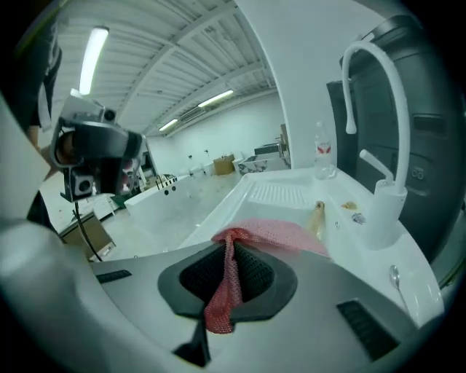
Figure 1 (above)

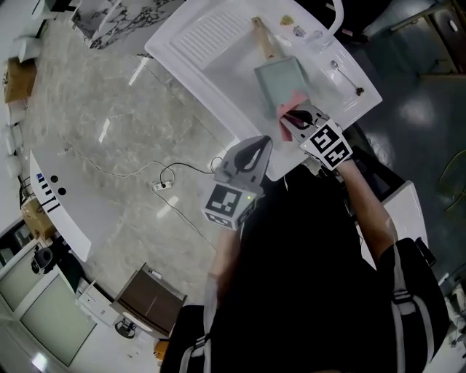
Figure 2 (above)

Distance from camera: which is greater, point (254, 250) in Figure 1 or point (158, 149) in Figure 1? point (158, 149) in Figure 1
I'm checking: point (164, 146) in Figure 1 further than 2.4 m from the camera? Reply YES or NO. YES
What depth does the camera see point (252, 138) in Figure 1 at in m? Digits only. 3.80
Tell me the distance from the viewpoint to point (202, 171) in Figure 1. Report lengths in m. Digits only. 4.92
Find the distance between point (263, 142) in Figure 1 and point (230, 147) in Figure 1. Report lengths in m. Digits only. 1.30
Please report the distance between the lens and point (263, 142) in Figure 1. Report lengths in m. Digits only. 3.73
